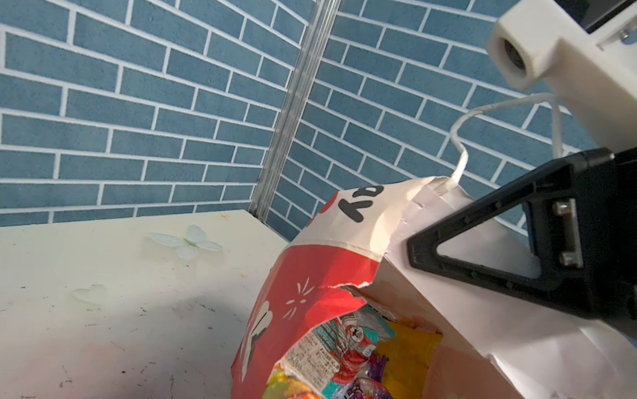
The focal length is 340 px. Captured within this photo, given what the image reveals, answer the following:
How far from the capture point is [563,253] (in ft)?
0.49

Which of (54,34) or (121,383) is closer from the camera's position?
(121,383)

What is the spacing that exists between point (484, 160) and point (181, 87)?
0.50 m

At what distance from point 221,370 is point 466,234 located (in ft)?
0.91

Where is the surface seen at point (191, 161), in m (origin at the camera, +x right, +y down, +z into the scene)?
(-0.233, -0.062, 0.598)

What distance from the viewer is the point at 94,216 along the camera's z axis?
1.585 feet

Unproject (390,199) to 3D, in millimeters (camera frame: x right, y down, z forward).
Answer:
(35, 1, 172)

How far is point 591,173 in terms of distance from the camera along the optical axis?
0.481 feet

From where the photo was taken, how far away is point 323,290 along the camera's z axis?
0.455 ft

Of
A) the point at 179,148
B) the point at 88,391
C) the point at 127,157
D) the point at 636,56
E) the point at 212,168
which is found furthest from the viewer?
the point at 212,168

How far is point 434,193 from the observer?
0.18 meters

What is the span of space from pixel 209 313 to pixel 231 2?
446mm

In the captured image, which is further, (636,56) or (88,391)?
(88,391)

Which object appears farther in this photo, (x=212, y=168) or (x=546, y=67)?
(x=212, y=168)

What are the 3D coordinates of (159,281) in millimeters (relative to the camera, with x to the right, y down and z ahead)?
(-206, 99, 409)

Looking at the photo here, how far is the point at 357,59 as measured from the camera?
2.249ft

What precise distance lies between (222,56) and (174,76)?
0.10 metres

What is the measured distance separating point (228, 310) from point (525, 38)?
1.266 feet

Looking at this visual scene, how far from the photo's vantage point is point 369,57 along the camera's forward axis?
67.3 centimetres

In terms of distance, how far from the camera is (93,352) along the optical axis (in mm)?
286

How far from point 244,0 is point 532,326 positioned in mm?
577

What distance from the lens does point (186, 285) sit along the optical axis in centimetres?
42.7

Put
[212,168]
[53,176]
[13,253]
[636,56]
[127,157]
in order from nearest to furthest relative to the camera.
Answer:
1. [636,56]
2. [13,253]
3. [53,176]
4. [127,157]
5. [212,168]
